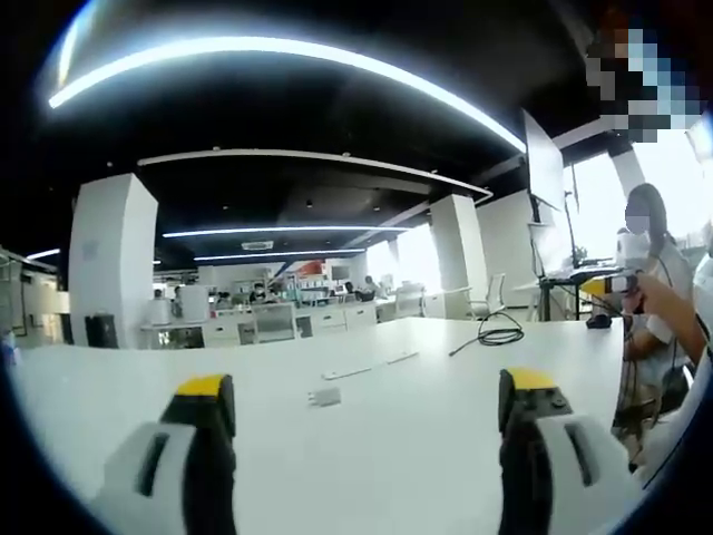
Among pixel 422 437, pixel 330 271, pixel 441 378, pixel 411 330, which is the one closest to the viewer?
pixel 422 437

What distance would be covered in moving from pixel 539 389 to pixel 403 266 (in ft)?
21.282

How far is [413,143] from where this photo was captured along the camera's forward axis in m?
3.132

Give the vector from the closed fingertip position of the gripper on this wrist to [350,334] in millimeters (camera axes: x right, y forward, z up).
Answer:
(-52, 979, -279)

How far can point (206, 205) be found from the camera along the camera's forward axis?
3589mm

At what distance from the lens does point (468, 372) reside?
45.7 cm

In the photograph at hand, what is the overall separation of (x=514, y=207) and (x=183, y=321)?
633.3 cm

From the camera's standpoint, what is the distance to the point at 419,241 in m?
6.208

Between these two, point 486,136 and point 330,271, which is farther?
point 330,271

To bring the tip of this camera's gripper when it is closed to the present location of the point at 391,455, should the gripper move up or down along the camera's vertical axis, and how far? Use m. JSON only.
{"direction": "down", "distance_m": 0.197}

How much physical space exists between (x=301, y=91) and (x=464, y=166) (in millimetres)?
3185

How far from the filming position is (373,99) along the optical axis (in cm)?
220.7

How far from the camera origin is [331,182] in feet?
12.846

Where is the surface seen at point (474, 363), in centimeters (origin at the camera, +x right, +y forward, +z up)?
(27.9, 50.0, -24.1)

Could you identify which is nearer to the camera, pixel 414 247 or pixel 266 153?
pixel 266 153

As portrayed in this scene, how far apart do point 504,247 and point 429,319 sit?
15.291ft

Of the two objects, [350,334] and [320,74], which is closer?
[350,334]

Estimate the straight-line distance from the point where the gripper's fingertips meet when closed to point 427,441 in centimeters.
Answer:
24.7

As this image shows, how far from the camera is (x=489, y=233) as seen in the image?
509.2 centimetres

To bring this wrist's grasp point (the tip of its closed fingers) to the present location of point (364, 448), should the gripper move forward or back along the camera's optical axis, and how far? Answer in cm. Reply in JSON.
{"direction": "forward", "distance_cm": 13.0}

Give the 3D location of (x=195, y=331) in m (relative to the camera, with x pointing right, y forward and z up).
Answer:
(-1.944, 2.169, -0.759)

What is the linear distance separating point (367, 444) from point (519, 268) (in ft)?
17.933

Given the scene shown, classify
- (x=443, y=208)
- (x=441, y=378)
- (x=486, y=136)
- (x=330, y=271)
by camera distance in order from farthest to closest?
(x=330, y=271), (x=443, y=208), (x=486, y=136), (x=441, y=378)

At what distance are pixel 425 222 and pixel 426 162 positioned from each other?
2.604m

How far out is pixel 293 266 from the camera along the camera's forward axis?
617.1 cm

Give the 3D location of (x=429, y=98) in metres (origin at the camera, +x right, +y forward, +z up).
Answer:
(0.822, 2.224, 2.033)

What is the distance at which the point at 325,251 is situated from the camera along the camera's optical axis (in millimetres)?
6513
